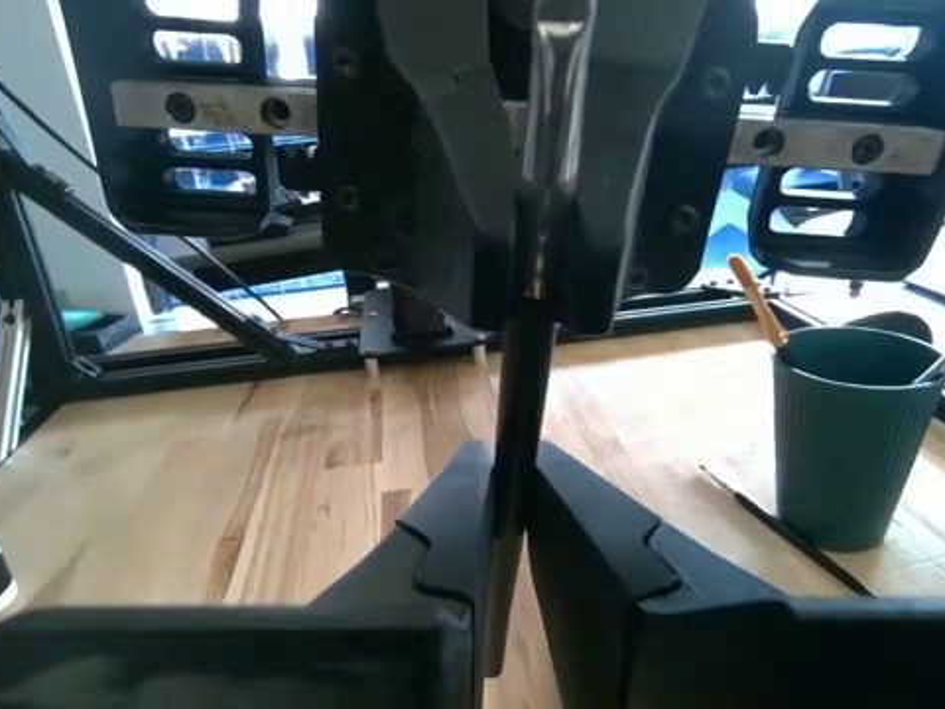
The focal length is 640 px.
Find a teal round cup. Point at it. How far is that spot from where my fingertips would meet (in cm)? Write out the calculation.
Where the fingertips would meet: pixel (517, 462), depth ~ 10.9 cm
Teal round cup: pixel (855, 434), depth ~ 31.5 cm
Ahead = object depth - fingertip depth = 31.5 - 10.9 = 20.6 cm
Right of the fingertips ~ 18.9 cm
Down from the fingertips ~ 2.2 cm
Distance = sqrt(ahead**2 + right**2 + down**2) = sqrt(20.6**2 + 18.9**2 + 2.2**2) = 28.0 cm
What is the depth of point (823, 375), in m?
0.366
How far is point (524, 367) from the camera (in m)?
0.088
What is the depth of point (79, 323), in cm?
335.4
